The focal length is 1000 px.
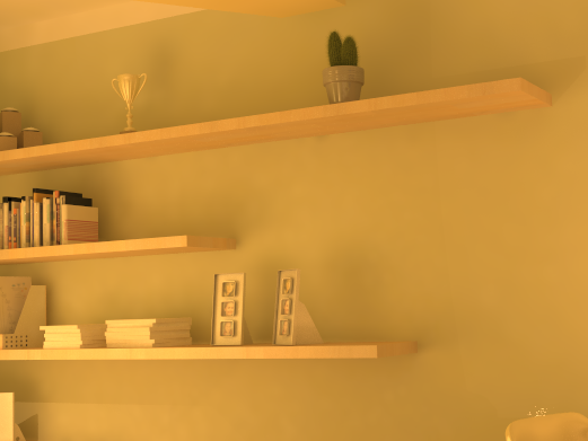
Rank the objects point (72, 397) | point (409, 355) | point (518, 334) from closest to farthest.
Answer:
point (518, 334) < point (409, 355) < point (72, 397)

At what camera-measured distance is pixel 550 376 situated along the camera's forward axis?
3178mm

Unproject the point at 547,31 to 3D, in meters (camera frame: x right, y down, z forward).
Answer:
(0.84, -0.63, 3.25)

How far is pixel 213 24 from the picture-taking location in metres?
4.00

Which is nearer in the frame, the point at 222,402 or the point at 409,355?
the point at 409,355

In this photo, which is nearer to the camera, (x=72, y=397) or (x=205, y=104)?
(x=205, y=104)

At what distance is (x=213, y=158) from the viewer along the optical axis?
3.96m

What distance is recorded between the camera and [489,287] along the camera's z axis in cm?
331

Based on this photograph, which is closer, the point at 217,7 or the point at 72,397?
the point at 217,7

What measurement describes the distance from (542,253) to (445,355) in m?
0.49

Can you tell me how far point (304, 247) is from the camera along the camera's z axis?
371 centimetres

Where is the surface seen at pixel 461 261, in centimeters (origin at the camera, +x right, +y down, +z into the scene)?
(57, 14, 337)

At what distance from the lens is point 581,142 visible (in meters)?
3.17

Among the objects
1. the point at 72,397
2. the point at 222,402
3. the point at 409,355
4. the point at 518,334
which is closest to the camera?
the point at 518,334

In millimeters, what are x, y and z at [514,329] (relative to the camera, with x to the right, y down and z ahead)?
(725, 361, 3255)

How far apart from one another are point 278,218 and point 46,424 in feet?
4.72

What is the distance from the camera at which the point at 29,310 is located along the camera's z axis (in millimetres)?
4260

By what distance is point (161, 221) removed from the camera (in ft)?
13.4

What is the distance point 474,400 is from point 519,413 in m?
0.16

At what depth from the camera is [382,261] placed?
353 centimetres

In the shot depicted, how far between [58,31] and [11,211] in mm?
837

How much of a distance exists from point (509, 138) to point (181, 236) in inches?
48.0

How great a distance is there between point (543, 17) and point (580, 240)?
2.47 feet
